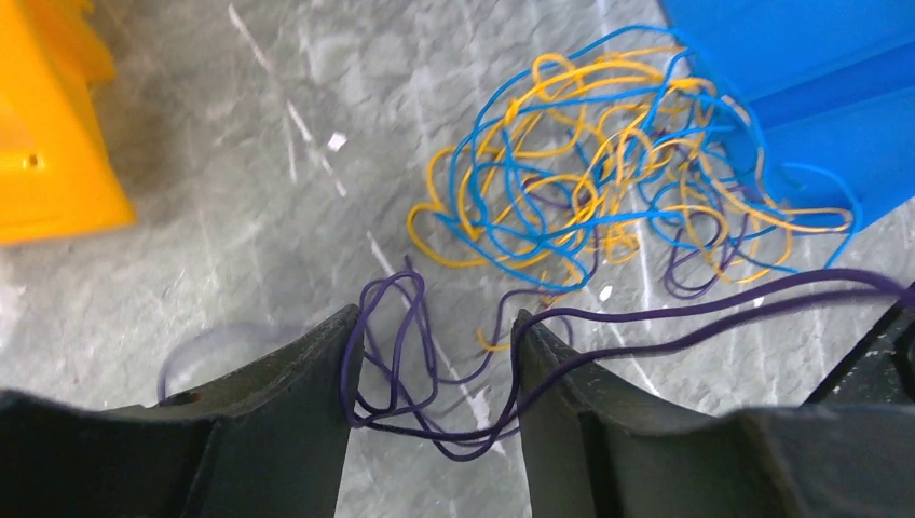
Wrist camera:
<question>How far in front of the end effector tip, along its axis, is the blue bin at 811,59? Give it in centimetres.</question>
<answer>about 10.8 cm</answer>
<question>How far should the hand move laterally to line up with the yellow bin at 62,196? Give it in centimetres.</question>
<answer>left 9.7 cm</answer>
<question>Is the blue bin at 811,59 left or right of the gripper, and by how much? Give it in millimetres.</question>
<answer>right 154 mm</answer>
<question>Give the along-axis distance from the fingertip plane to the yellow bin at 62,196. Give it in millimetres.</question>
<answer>about 8 mm</answer>
